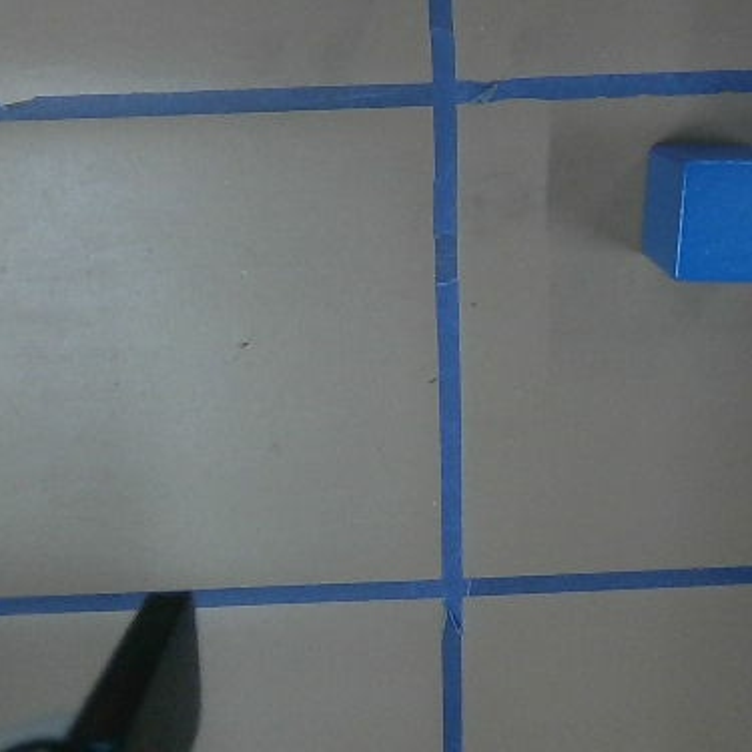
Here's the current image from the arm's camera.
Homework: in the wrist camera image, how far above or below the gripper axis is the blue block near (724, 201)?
up by 6.2 centimetres
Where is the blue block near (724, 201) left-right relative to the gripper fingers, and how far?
right by 11.2 centimetres
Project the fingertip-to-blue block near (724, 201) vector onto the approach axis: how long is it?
roughly 21.2 centimetres
